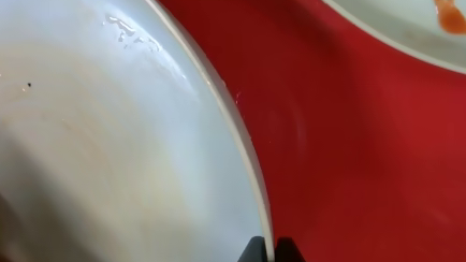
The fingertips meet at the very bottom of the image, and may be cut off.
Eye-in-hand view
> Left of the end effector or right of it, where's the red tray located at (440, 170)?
right
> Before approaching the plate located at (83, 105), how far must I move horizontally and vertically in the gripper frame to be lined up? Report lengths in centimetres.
6.1 to the left; 3.0 up
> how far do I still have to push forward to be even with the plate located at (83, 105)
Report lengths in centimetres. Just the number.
3.2
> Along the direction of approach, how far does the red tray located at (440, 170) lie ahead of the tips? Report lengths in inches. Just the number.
1.1
